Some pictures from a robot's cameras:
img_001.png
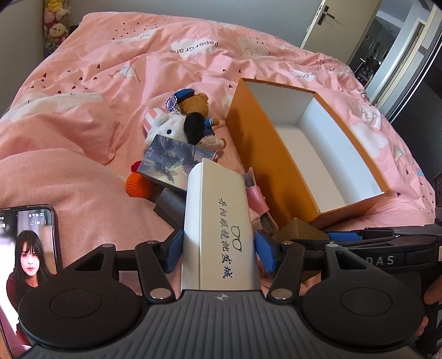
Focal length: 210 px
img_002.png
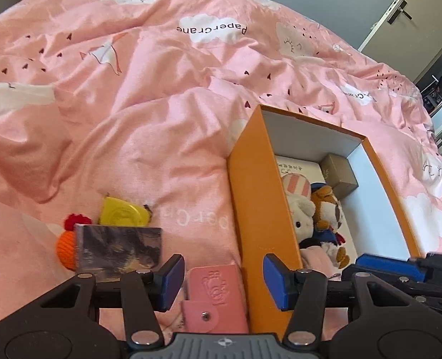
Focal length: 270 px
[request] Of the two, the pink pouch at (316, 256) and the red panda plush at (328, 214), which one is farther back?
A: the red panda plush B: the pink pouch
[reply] A
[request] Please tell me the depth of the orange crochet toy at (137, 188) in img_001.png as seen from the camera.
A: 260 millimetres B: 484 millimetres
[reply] A
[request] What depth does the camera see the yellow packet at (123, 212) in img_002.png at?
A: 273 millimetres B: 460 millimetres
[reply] A
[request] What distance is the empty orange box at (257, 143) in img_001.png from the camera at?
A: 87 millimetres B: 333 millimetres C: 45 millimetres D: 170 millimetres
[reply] B
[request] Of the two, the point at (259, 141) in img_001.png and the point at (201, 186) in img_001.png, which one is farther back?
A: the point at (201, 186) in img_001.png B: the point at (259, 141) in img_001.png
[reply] B
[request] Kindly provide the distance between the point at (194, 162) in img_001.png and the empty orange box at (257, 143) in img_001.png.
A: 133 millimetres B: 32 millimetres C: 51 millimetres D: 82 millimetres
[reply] A
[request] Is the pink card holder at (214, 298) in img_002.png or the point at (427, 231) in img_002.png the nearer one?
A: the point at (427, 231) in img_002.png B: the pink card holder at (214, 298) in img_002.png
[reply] B
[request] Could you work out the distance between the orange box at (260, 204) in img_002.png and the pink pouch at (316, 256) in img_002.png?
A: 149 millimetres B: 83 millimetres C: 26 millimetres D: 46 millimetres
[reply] B
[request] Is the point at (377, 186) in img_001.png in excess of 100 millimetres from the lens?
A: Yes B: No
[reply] A
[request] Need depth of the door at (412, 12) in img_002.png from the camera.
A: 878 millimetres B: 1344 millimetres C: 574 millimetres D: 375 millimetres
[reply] B
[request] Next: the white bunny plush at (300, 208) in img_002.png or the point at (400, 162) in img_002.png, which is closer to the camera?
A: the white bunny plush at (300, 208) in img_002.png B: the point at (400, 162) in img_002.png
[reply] A
